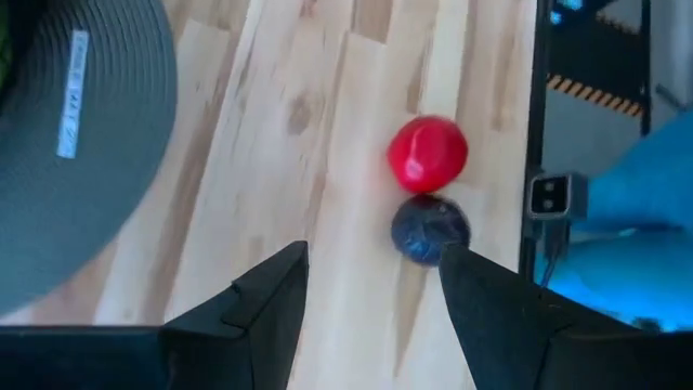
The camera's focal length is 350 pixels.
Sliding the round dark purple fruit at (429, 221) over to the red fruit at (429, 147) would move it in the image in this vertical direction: up.
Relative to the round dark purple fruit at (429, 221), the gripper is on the left.
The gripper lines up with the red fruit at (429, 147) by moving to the right.
